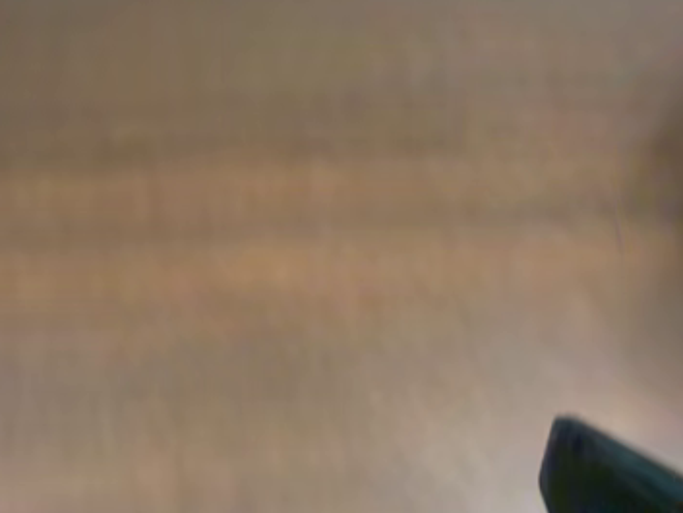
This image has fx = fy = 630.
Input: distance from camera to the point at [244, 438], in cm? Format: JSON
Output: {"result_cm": 30.5}
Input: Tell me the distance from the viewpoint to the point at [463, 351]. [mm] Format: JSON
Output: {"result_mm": 348}
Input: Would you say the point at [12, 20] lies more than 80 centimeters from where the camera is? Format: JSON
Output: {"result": false}
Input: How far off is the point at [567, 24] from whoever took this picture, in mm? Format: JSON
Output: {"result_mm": 454}
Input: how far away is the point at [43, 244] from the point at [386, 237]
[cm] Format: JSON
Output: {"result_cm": 18.8}
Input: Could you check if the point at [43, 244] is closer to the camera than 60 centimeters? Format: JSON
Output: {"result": true}
